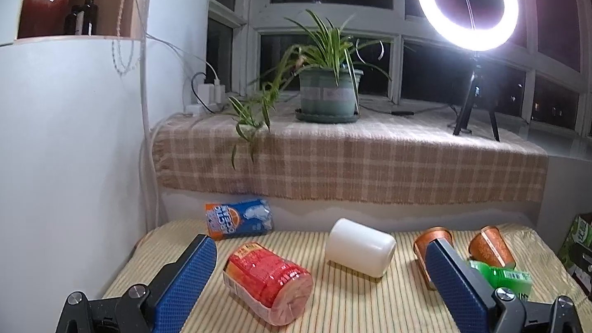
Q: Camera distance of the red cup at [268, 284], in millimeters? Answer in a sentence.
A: The red cup at [268, 284] sits 258 mm from the camera.
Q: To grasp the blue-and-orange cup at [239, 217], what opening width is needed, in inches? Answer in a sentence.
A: The blue-and-orange cup at [239, 217] has a width of 2.5 in.
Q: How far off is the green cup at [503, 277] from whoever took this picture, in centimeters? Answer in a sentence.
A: From the viewpoint of this photo, the green cup at [503, 277] is 26.6 cm away.
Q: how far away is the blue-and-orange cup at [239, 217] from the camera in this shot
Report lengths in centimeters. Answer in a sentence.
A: The distance from the camera to the blue-and-orange cup at [239, 217] is 43.5 cm.
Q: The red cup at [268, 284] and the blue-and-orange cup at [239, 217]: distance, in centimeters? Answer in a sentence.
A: The straight-line distance between the red cup at [268, 284] and the blue-and-orange cup at [239, 217] is 20.0 cm.
